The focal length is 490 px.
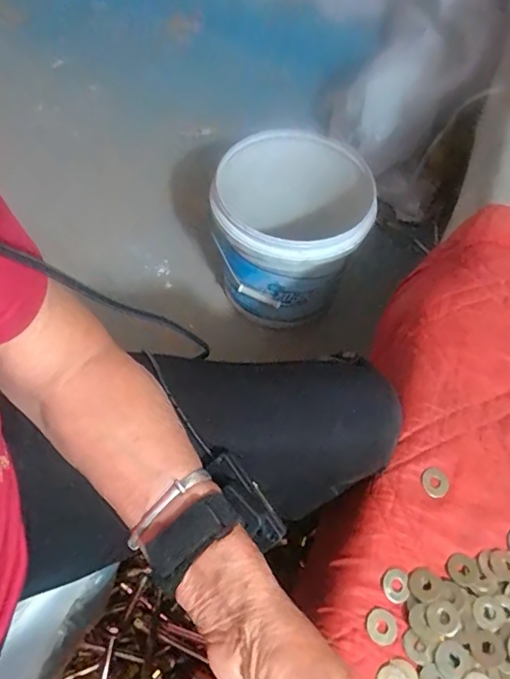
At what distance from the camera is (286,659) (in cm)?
25.0

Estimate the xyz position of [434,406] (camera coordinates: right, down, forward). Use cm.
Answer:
(15.1, 5.7, 41.8)

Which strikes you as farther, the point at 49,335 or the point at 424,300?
the point at 424,300

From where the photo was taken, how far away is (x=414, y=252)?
3.543 ft

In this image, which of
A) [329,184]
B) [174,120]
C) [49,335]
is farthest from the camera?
[174,120]

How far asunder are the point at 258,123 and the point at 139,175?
36.4cm

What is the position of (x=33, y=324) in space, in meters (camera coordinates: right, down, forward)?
(-0.134, -0.009, 0.300)

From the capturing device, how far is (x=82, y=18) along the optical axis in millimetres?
1400

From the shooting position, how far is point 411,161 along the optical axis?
3.453 feet

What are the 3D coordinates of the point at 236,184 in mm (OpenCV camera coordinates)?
(-36, -303, 970)

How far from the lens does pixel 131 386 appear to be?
1.117 feet

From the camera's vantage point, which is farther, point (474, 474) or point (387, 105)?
point (387, 105)

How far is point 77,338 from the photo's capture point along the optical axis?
329 millimetres

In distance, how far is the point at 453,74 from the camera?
0.95 meters

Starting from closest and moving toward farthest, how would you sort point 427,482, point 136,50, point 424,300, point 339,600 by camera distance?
point 339,600, point 427,482, point 424,300, point 136,50

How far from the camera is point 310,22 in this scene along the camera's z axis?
50.20 inches

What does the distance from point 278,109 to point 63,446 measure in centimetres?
123.7

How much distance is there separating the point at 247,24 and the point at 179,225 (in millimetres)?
630

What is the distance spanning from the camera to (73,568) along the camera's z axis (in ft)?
1.41

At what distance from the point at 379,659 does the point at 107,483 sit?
0.22 meters

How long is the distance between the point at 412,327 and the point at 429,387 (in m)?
0.07

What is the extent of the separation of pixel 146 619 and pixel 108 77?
4.553ft

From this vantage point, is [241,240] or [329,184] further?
[329,184]
